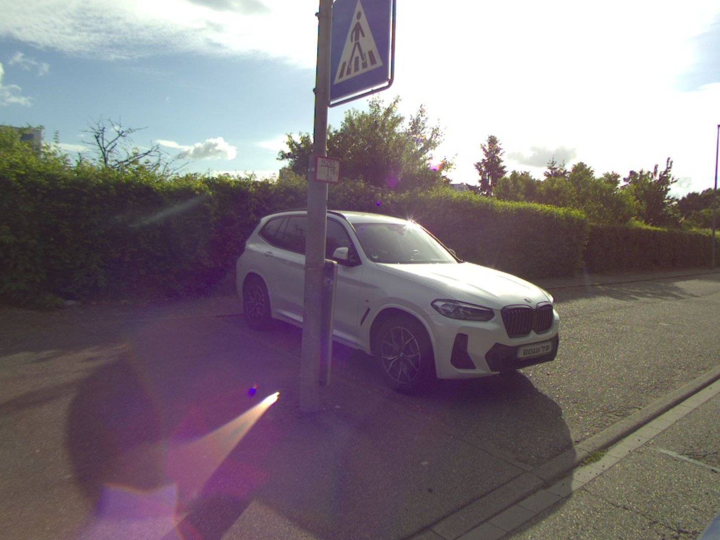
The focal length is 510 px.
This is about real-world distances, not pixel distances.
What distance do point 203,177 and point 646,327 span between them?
8748 millimetres

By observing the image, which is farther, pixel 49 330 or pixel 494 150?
pixel 494 150

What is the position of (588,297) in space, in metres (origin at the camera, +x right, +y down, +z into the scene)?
(5.82, 0.66, 13.20)

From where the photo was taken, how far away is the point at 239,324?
722 centimetres

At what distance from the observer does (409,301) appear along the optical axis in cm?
477

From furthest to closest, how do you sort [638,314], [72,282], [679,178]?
[679,178]
[638,314]
[72,282]

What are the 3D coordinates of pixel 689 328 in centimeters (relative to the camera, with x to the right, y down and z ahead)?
(572, 97, 908)

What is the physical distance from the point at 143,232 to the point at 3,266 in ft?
6.68

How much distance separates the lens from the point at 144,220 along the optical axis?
26.7 feet

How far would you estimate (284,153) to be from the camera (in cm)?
1539

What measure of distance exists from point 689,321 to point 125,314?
33.2 ft

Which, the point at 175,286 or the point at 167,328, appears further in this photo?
the point at 175,286

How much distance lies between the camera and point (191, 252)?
8.90 metres

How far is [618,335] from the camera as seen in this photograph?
324 inches

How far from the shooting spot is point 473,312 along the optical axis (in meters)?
4.64

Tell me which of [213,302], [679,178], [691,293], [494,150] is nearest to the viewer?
[213,302]

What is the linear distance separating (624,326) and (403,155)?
7.40 metres

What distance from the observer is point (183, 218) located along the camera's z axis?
863 cm

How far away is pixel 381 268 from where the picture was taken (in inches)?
205

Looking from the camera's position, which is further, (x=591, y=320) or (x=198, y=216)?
(x=591, y=320)

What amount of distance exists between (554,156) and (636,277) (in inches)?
1745

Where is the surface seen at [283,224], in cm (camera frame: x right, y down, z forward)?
(-107, -61, 693)

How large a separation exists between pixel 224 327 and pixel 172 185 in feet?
12.0
